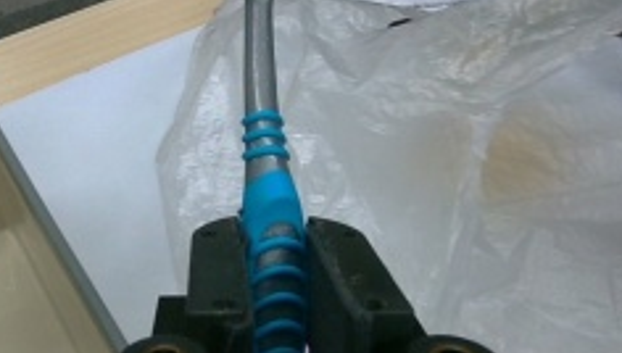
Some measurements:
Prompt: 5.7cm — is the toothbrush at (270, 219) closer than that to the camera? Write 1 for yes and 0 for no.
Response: 0

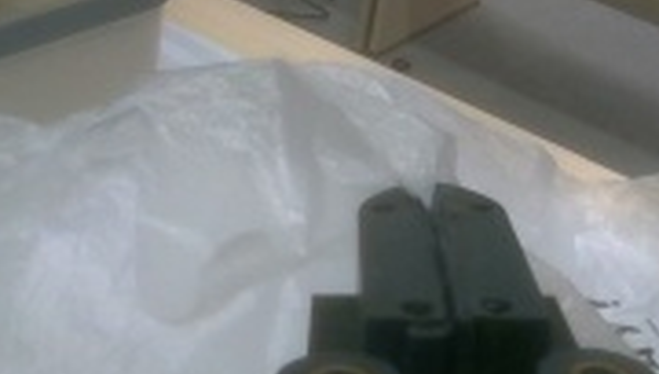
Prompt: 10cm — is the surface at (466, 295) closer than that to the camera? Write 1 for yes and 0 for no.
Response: 1

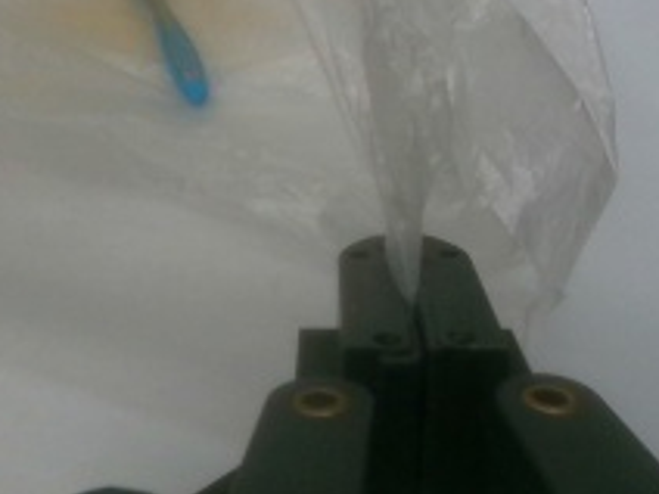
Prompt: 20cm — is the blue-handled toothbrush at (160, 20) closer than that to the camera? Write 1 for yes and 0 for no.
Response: 0

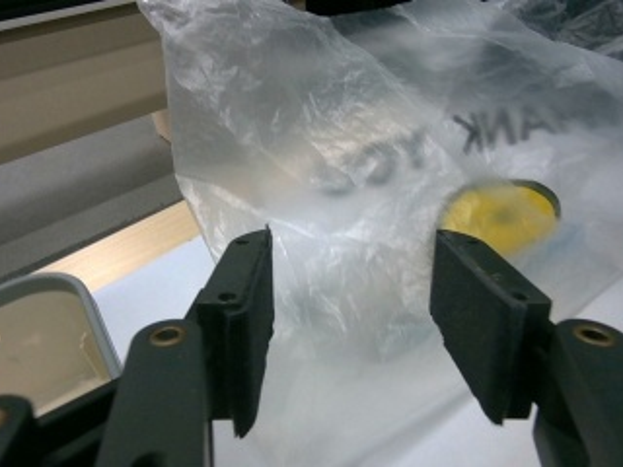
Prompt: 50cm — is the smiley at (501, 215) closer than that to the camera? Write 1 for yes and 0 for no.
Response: 1

